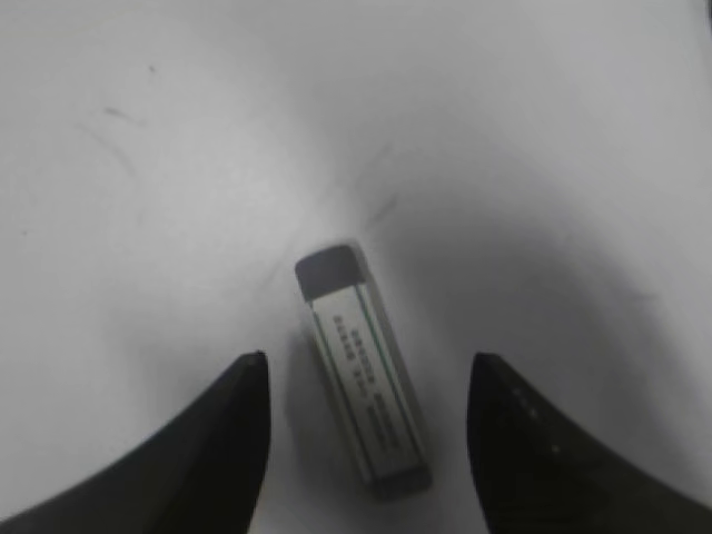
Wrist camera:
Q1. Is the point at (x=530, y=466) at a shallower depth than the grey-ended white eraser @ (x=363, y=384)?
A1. yep

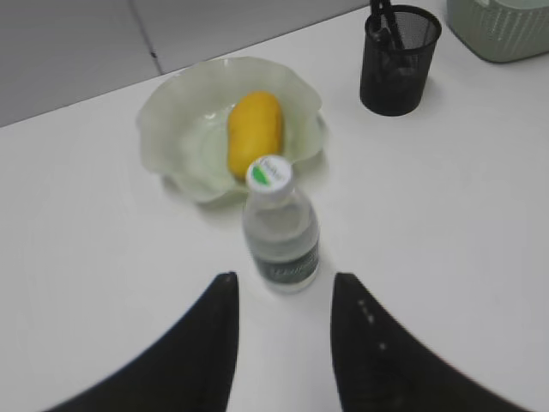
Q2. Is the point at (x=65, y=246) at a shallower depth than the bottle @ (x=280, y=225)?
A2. nope

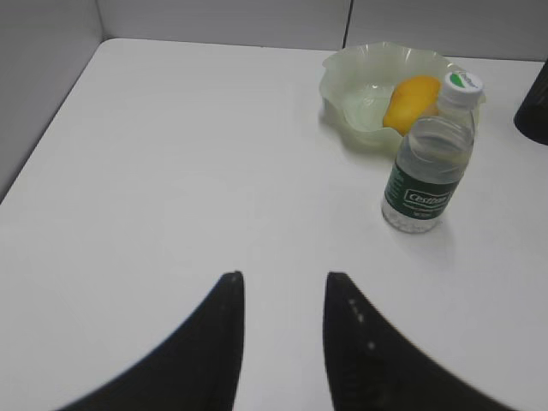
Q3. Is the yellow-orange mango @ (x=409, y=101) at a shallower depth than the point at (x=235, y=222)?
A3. nope

